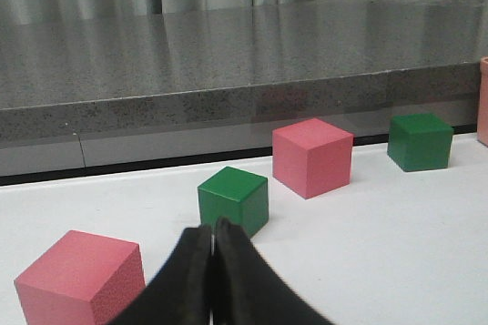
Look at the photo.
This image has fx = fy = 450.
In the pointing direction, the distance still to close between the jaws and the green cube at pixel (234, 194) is 262mm.
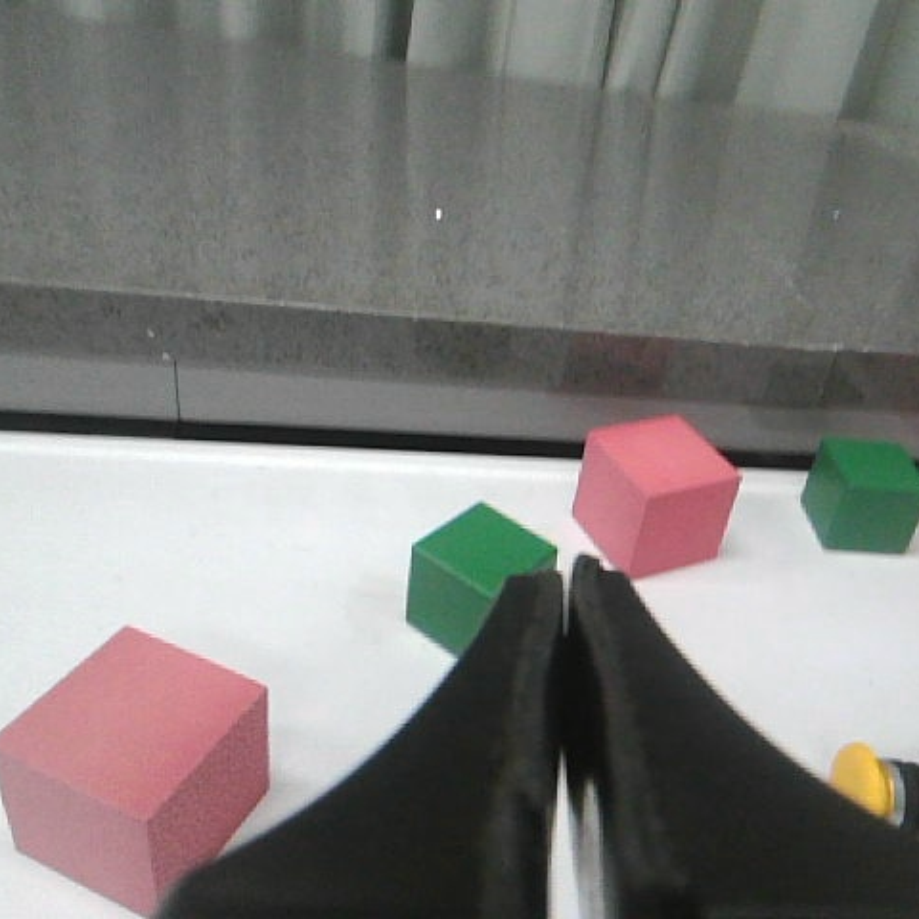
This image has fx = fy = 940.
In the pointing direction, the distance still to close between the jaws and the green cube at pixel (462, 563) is 270mm.
